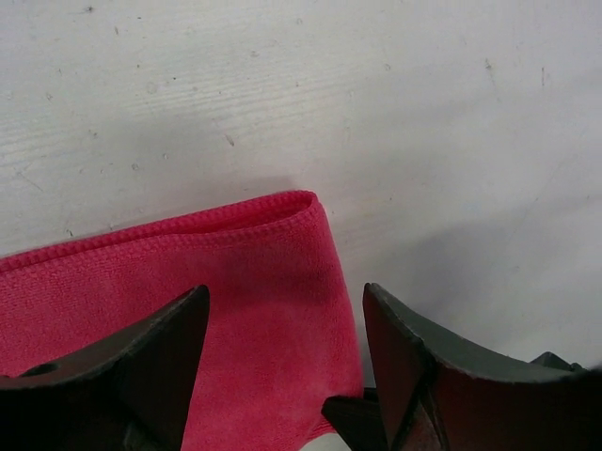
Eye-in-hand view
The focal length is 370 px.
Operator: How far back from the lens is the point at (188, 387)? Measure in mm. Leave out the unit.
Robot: 120
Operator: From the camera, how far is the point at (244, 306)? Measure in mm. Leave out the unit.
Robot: 176
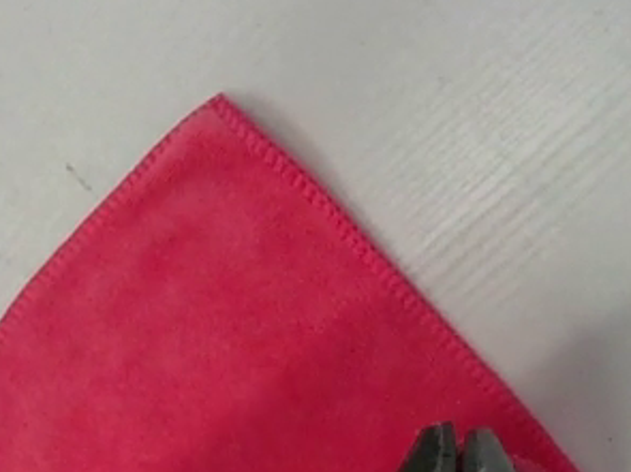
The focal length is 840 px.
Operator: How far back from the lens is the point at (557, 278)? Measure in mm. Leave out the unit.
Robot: 235
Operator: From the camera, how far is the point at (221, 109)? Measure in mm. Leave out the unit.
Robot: 260
